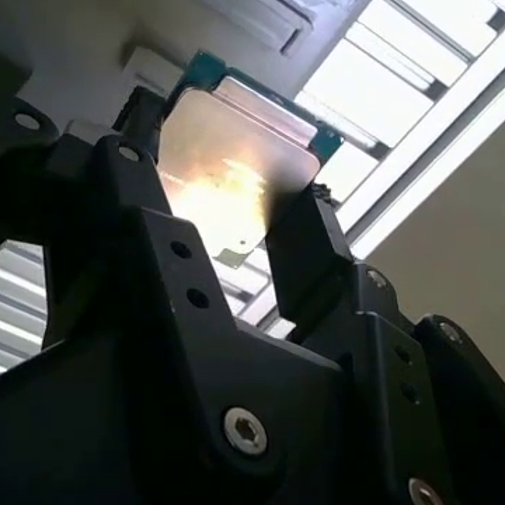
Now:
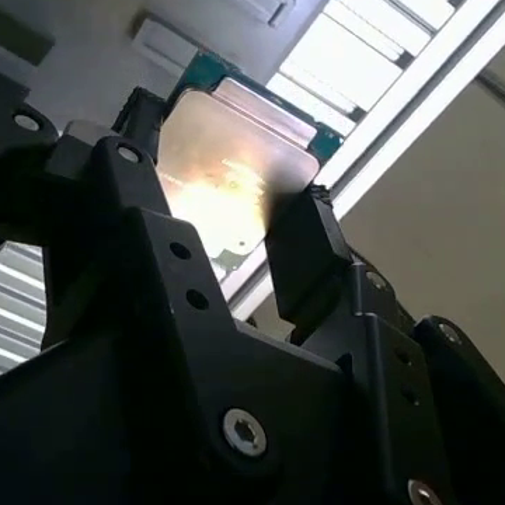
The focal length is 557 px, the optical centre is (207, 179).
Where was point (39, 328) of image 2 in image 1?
hidden
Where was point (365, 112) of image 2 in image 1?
[389, 149]
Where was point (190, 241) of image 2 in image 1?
on the gripper
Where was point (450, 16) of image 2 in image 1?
[491, 41]
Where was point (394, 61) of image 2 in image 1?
[425, 91]
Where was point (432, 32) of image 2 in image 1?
[469, 60]
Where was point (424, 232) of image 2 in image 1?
[430, 242]
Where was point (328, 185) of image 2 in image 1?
[346, 228]
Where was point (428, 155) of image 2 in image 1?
hidden
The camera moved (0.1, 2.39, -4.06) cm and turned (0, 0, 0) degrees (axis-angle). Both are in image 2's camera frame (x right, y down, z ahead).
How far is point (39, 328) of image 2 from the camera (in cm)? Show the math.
Match in image 1: hidden, so can't triangulate
Depth ≈ 41.4 cm
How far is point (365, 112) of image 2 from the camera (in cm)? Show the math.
Match in image 1: (389, 149)
Lens distortion: small
With the camera's turn undone = (389, 149) rotated by (0, 0, 0) degrees = (389, 149)
Disparity in y = 149 − 112 = 37 px
Pixels from centre = 149 − 179 = -30 px
Depth = (focal length × move down − pixels from centre × move ahead) / disparity = (557 × 2.39 − (-30) × (-4.06)) / 37 = (1331.23 − 121.8) / 37 = 1209.43 / 37 = 32.7 cm
